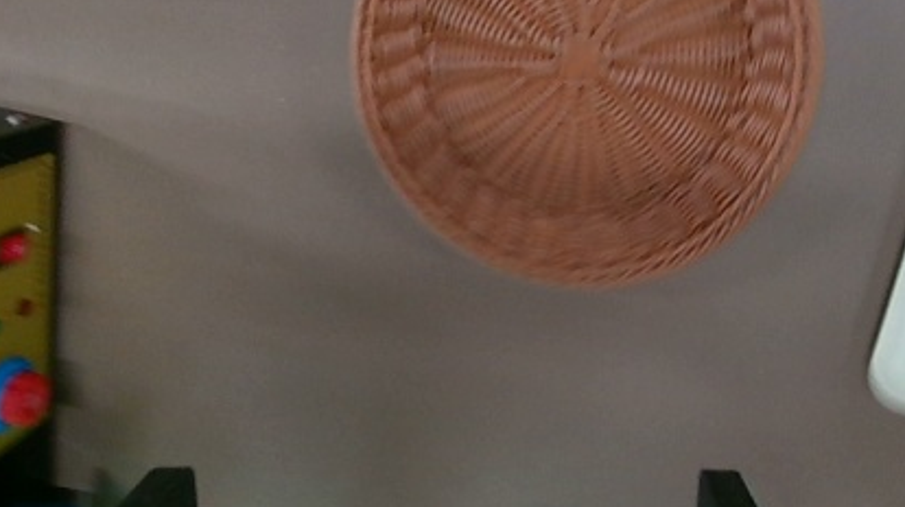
Query: How far forward is the basket at pixel [589, 49], measured from the fingertips along where the gripper points?
Result: I'd say 43 centimeters.
Query: In the wrist camera's image, what's the vertical gap between the basket at pixel [589, 49] and the gripper's pointing direction?
Result: Nudge it 9 centimeters up.
Query: What left-right shift would put the TCP in line with the basket at pixel [589, 49]?
Result: 6 centimeters right, approximately.
